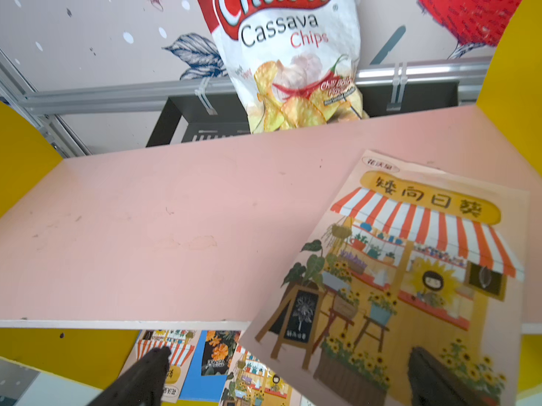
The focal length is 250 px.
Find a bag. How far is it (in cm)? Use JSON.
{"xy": [287, 43], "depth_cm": 25.8}
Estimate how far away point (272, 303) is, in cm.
14.1
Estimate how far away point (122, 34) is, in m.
0.412
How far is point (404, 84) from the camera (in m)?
0.289
